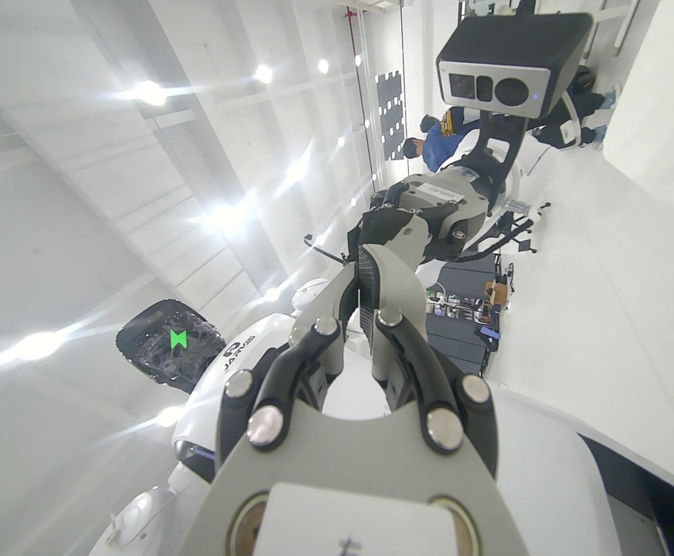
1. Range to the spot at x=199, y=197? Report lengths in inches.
About 141 in from the camera.
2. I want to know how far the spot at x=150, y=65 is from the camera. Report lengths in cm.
Close to 294 cm.
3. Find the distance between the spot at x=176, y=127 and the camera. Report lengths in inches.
I'd say 127 in.
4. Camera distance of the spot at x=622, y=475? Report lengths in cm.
The depth is 36 cm.
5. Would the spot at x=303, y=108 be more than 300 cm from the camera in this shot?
yes
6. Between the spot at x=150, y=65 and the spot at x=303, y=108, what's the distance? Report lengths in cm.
roughly 235 cm
